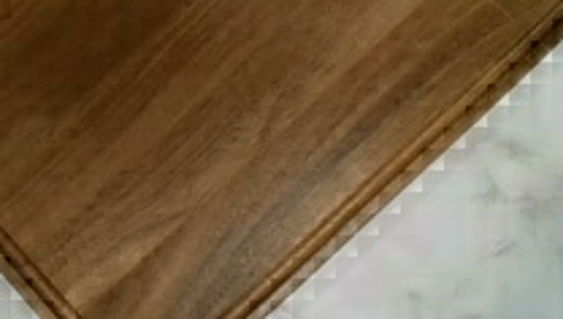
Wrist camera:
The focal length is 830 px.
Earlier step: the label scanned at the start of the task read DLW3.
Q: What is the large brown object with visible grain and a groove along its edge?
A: It looks like a wooden board, such as a cutting board.
Q: Taking 8.1 inches as the threshold, is the surface at [193, 298] beyond it from the camera?
A: Yes
Q: Along the viewing direction, how far away is the surface at [182, 193] in inches?
A: 17.4
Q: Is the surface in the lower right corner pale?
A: Yes, the surface in the lower right corner is pale.
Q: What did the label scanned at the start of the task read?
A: The label read DLW3.
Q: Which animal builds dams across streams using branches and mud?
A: The beaver builds dams from branches and mud.
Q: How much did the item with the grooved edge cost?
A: The photo doesn't show its price, so I can't tell.
Q: Tell me the distance from the viewpoint to the surface at [215, 12]. [inches]
A: 17.7
Q: How far from the camera would you say the dark walnut tray near [209, 93] is in inches?
A: 17.6
